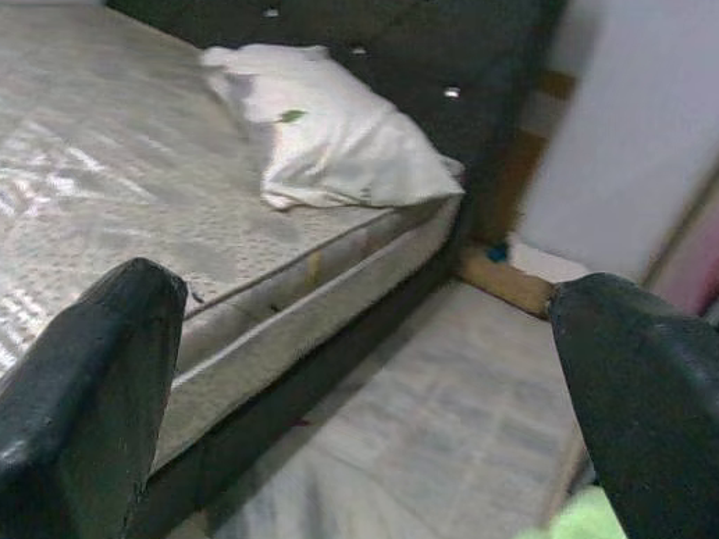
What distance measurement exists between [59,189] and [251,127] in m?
0.385

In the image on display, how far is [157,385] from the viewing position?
8.6 centimetres

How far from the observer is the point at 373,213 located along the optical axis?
102.3cm

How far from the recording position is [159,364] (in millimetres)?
86

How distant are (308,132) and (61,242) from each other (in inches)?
17.52

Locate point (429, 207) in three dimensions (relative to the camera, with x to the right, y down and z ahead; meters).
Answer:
(0.141, -0.126, 1.161)

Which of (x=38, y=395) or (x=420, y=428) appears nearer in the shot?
(x=38, y=395)

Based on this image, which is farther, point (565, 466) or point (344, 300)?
point (565, 466)

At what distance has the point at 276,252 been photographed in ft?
2.761

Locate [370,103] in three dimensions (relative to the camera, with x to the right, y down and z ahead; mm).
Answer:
(20, -316, 1074)

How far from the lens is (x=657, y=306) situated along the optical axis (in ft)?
0.274

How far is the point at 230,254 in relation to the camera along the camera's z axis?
2.632ft

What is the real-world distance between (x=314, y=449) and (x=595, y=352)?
3.250 feet

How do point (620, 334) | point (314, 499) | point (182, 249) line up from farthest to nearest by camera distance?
point (314, 499) > point (182, 249) > point (620, 334)

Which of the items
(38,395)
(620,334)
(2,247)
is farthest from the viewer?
(2,247)

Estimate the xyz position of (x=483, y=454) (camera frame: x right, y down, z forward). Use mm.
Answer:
(242, 364, 1125)

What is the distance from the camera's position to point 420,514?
3.211 ft

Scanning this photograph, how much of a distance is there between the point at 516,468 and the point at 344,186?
64.1cm

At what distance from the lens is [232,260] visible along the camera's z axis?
795mm

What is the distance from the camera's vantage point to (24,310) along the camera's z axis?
599mm

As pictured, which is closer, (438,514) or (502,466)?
(438,514)

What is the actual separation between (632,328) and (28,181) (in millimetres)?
916
